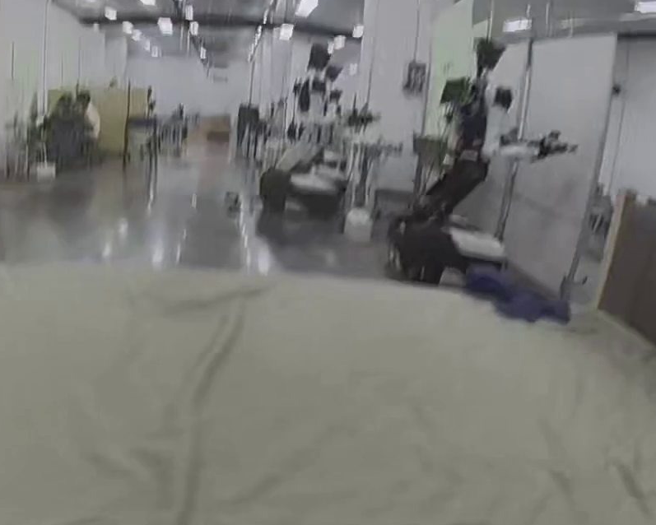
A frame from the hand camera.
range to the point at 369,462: 0.50 meters
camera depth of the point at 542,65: 3.28 meters
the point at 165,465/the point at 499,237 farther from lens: the point at 499,237
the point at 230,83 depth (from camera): 7.19 meters
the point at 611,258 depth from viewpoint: 1.36 meters
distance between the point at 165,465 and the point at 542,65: 3.82 meters
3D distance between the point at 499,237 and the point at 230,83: 5.15 meters
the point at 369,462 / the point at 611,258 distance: 1.24 meters
